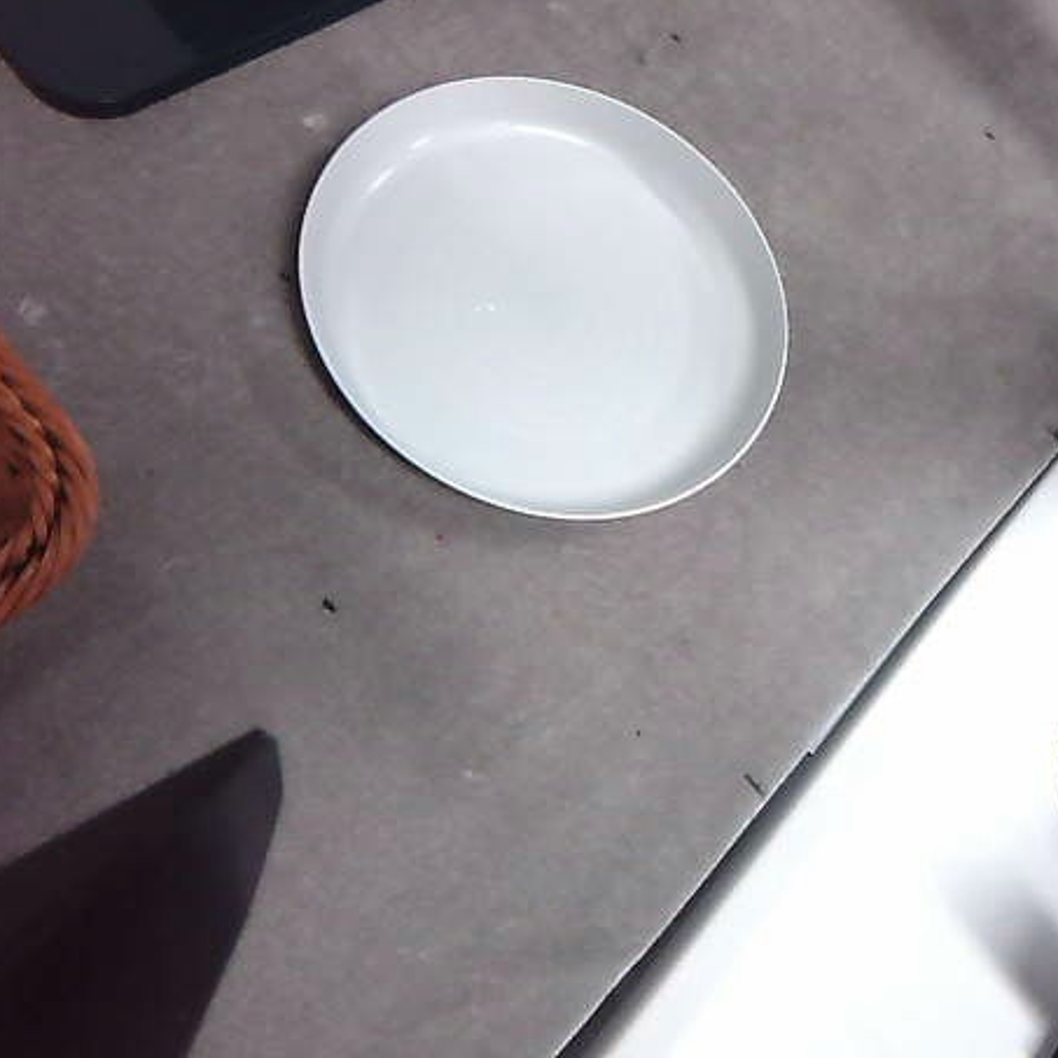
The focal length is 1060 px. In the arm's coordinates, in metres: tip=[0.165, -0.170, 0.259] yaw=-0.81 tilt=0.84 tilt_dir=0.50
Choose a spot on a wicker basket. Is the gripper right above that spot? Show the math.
Wicker basket: pixel (1, 463)
Going straight down, the gripper lands at: (465, 914)
Offset right in the image ≈ -0.138 m
Offset up in the image ≈ 0.104 m
Image right, in the arm's axes = (cos(yaw), sin(yaw)) = (cos(-0.81), sin(-0.81)) = (0.689, -0.724)
Image up, in the arm's axes = (-sin(yaw), cos(yaw)) = (0.724, 0.689)
Move = offset right × image right + offset up × image up = -0.138 × (0.689, -0.724) + 0.104 × (0.724, 0.689) = (-0.020, 0.172) m
Goal = tip + move = (0.165, -0.170) + (-0.020, 0.172) = (0.145, 0.002) m
Length of the move = √((-0.020)² + 0.172²) = 0.173 m
Lined up (within 0.02 m)? 0.173 ≥ 0.02, so no
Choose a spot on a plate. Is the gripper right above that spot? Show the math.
Plate: pixel (543, 293)
Going straight down, the gripper lands at: (465, 914)
Offset right in the image ≈ 0.009 m
Offset up in the image ≈ 0.224 m
Image right, in the arm's axes = (cos(yaw), sin(yaw)) = (cos(-0.81), sin(-0.81)) = (0.689, -0.724)
Image up, in the arm's axes = (-sin(yaw), cos(yaw)) = (0.724, 0.689)
Move = offset right × image right + offset up × image up = 0.009 × (0.689, -0.724) + 0.224 × (0.724, 0.689) = (0.168, 0.148) m
Goal = tip + move = (0.165, -0.170) + (0.168, 0.148) = (0.333, -0.022) m
Length of the move = √(0.168² + 0.148²) = 0.224 m
Lined up (within 0.02 m)? 0.224 ≥ 0.02, so no
